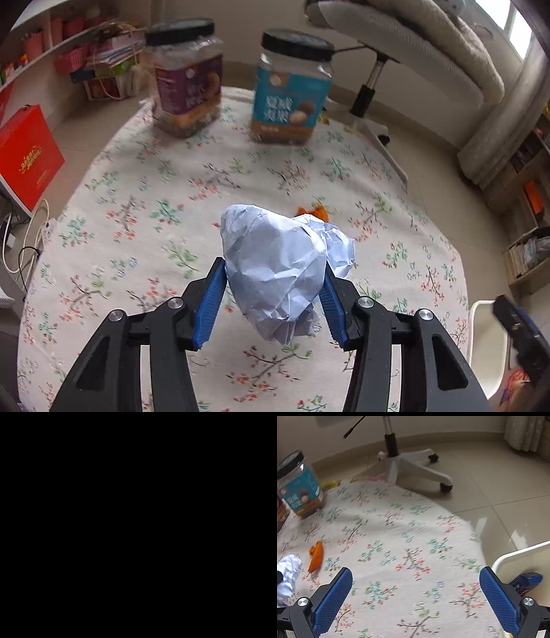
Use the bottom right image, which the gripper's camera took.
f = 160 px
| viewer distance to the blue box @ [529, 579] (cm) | 29 |
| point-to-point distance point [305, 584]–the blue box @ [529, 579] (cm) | 50 |
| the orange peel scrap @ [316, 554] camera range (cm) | 26 |
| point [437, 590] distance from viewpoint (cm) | 22 |
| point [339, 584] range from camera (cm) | 9 |
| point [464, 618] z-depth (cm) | 19 |
